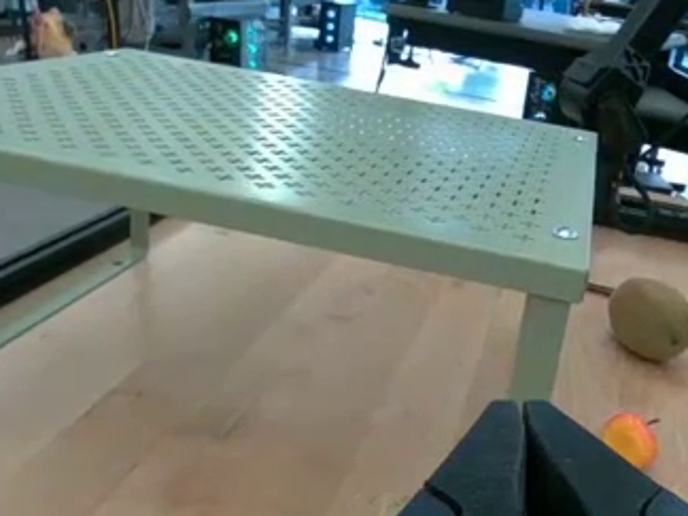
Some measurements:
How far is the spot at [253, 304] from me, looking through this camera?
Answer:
Approximately 490 mm
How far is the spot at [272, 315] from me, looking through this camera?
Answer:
Approximately 478 mm
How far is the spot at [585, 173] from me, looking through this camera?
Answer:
Approximately 310 mm
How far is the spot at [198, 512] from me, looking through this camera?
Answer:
Approximately 311 mm
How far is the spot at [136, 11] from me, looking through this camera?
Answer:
Approximately 4516 mm
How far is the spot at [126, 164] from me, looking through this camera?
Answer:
Approximately 263 mm
